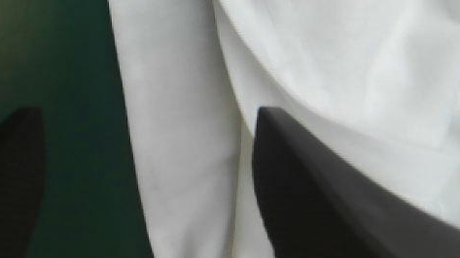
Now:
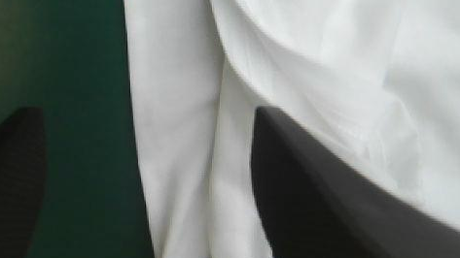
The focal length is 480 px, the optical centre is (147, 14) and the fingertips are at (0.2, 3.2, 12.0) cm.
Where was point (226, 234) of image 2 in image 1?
out of view
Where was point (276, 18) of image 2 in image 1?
[306, 71]
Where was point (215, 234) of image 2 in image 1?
out of view
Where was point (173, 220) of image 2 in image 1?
out of view
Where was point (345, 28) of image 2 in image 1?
[396, 75]
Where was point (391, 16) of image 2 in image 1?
[455, 58]
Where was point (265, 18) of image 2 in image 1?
[291, 72]
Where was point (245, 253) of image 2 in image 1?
out of view
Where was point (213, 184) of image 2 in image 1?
out of view
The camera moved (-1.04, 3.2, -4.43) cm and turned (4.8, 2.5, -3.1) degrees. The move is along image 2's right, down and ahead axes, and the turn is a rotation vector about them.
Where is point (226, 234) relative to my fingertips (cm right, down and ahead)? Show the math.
In image 1: out of view, so can't triangulate
Estimated depth ≈ 22.0 cm
Right of the camera = (x - centre x) × depth / focal length = (226 - 147) × 22.0 / 480 = 3.6 cm
Down from the camera = (y - centre y) × depth / focal length = (234 - 14) × 22.0 / 480 = 10.1 cm
Offset = (right, down, depth) - fingertips = (3.6, 10.1, 22.0) - (0.2, 3.2, 12.0) = (3.4, 6.9, 10.0) cm
Between the fingers? no
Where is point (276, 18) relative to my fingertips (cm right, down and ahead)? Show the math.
In image 1: (306, 71)
Lens distortion: small
With the camera's turn undone = (306, 71) rotated by (-4.8, -2.5, 3.1) degrees = (281, 119)
Parallax in y = 119 - 18 = 101 px
Pixels from centre = 119 - 14 = 105 px
Depth = (focal length × move down - pixels from centre × move ahead) / parallax = (480 × 3.2 - 105 × (-4.43)) / 101 = (1536 - (-465.15)) / 101 = 2001.15 / 101 = 19.8 cm
Right of the camera = (x - centre x) × depth / focal length = (276 - 147) × 19.8 / 480 = 5.3 cm
Down from the camera = (y - centre y) × depth / focal length = (18 - 14) × 19.8 / 480 = 0.2 cm
Offset = (right, down, depth) - fingertips = (5.3, 0.2, 19.8) - (0.2, 3.2, 12.0) = (5.1, -3.0, 7.8) cm
Between the fingers? no
